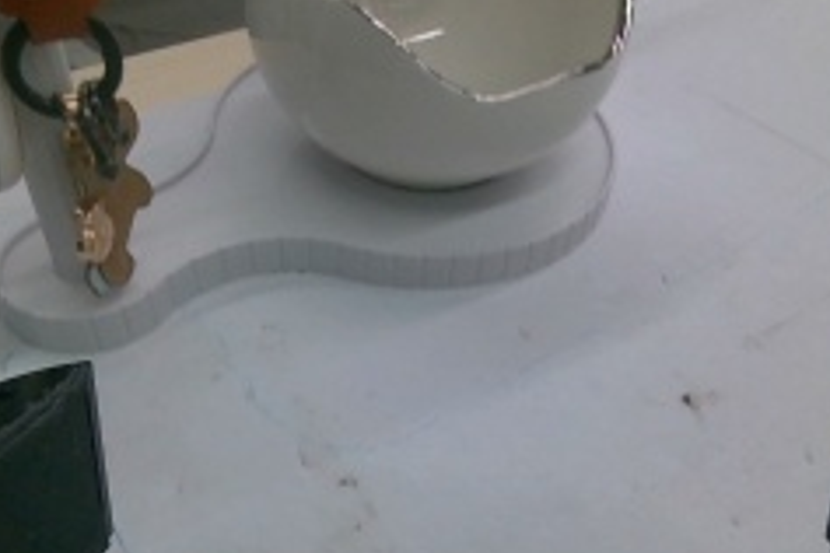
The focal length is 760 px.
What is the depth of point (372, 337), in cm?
25.3
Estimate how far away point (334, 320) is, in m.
0.258
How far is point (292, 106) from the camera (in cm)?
25.9
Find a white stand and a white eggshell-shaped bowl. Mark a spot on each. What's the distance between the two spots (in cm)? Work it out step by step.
White stand: at (274, 211), depth ≈ 27.3 cm
White eggshell-shaped bowl: at (439, 40), depth ≈ 30.9 cm
Gap across the image ≈ 9.8 cm
Depth gap = 30.9 - 27.3 = 3.6 cm
Total distance = √(gap across the image² + depth gap²) = √(9.8² + 3.6²) = 10.4 cm
